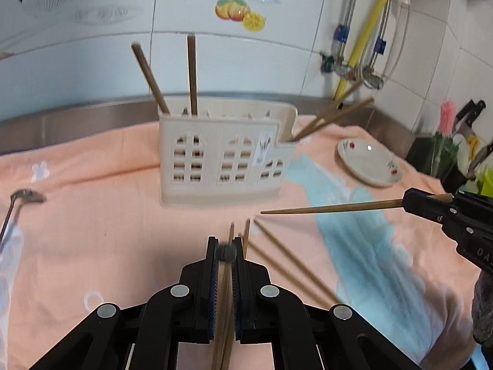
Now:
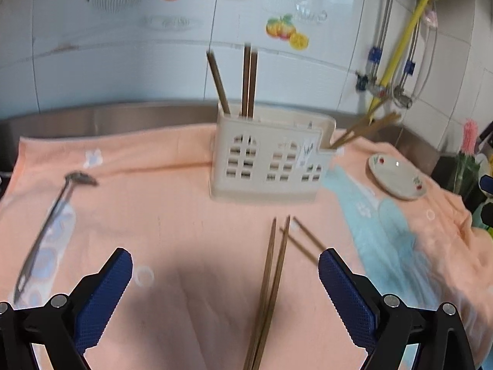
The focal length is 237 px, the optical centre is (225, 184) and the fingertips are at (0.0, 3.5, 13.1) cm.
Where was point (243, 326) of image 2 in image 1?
[203, 351]
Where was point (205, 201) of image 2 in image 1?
[154, 210]
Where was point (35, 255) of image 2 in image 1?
out of view
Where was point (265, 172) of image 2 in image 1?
[217, 174]
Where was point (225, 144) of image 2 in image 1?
[168, 147]
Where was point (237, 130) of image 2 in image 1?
[180, 130]
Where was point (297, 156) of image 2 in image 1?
[253, 152]
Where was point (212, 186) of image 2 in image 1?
[162, 192]
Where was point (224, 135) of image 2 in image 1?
[166, 137]
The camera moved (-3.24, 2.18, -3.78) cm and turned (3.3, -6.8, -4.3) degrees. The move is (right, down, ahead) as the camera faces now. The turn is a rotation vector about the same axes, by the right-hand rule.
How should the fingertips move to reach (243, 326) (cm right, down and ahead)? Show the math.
In image 1: (203, 351)
Lens distortion: too large to triangulate
Estimated depth: about 22.1 cm
Right of the camera: about 2.0 cm
Down from the camera: about 15.3 cm
Offset = (right, down, depth) - fingertips = (2.0, 15.3, 22.1) - (0.0, 3.5, 13.1) = (2.0, 11.8, 9.0) cm
Between the fingers? no
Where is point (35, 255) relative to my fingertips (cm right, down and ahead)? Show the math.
In image 1: out of view, so can't triangulate
Estimated depth: about 22.3 cm
Right of the camera: about -24.7 cm
Down from the camera: about 9.2 cm
Offset = (right, down, depth) - fingertips = (-24.7, 9.2, 22.3) - (0.0, 3.5, 13.1) = (-24.7, 5.7, 9.2) cm
Between the fingers? no
